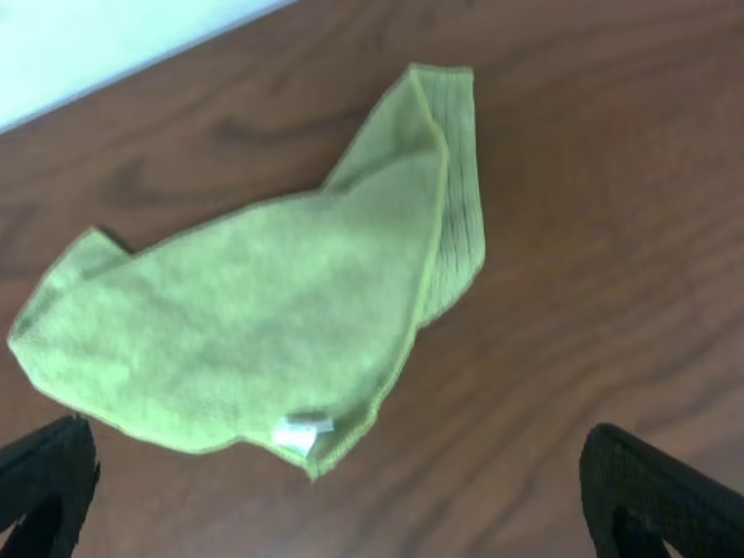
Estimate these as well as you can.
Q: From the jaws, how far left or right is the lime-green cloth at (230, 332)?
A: left 2 inches
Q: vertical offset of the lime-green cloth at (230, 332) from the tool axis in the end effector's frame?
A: down 3 inches
